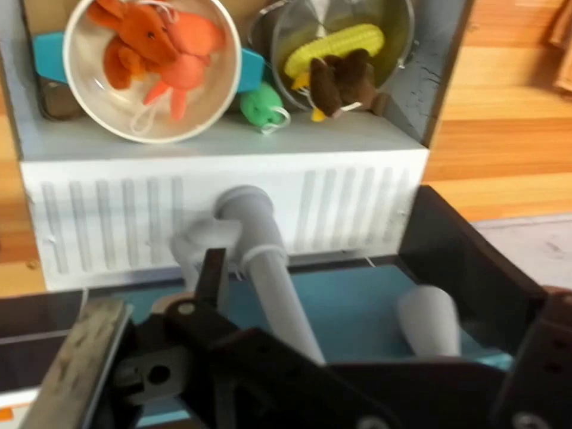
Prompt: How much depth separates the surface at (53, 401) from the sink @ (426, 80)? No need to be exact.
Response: 30 centimetres

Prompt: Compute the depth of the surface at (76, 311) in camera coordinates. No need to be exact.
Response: 34 centimetres

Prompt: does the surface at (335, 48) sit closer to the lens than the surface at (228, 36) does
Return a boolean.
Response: false

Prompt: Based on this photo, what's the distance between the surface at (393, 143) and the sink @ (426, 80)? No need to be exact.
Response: 6 centimetres

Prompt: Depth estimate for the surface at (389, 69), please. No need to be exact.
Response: 39 centimetres

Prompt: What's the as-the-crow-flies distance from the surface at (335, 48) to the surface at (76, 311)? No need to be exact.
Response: 31 centimetres

